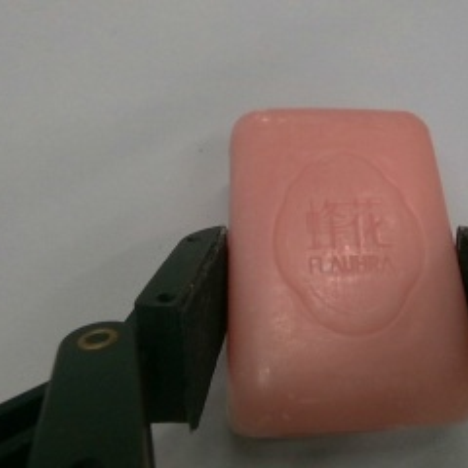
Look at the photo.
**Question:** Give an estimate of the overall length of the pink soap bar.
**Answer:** 0.064m.

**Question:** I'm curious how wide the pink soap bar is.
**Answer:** 0.045m.

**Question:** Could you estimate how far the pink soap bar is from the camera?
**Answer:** 0.075m.

